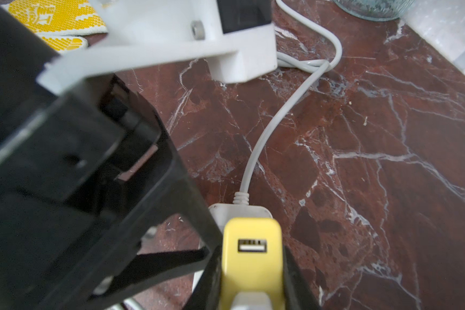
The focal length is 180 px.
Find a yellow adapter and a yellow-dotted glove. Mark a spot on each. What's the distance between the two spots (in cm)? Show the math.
Yellow adapter: pixel (252, 265), depth ≈ 7.4 cm
Yellow-dotted glove: pixel (56, 15), depth ≈ 25.1 cm
Difference in the image plane ≈ 34.8 cm
Depth difference = 25.1 − 7.4 = 17.7 cm
Total distance = √(difference in the image plane² + depth difference²) = √(34.8² + 17.7²) = 39.0 cm
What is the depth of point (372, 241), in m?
0.15
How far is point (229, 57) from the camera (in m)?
0.07
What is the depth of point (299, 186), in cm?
16.5
